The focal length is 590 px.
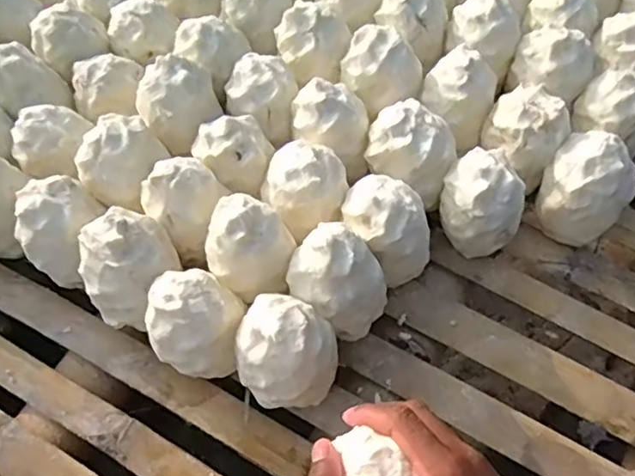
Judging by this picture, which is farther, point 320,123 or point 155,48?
point 155,48

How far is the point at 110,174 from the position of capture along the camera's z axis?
569 millimetres

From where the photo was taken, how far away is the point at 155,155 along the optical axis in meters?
0.58

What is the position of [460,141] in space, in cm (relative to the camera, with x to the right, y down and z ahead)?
(15.1, -10.2, 63.0)

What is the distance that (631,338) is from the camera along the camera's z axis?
0.59 meters

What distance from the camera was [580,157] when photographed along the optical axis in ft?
1.83

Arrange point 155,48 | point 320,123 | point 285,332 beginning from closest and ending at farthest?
1. point 285,332
2. point 320,123
3. point 155,48

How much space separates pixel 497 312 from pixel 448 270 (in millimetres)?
93

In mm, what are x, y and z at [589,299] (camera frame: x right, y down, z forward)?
(283, 64, 621)

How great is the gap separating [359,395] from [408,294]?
113 mm

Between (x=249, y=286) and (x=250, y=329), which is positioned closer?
(x=250, y=329)

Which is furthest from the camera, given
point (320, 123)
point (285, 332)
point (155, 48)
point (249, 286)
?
point (155, 48)

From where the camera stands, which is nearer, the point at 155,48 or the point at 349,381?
the point at 349,381

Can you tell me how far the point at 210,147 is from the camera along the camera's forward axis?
1.895 feet

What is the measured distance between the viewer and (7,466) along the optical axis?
0.54m

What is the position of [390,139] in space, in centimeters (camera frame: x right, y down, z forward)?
(7.1, -9.5, 57.7)

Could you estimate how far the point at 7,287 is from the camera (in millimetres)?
607

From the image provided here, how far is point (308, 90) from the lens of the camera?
0.59 meters

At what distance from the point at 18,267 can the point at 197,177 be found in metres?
0.23

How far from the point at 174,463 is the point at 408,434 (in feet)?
0.86

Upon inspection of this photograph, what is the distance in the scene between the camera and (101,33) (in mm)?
664

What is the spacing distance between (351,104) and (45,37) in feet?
1.12

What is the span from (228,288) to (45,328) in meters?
0.20
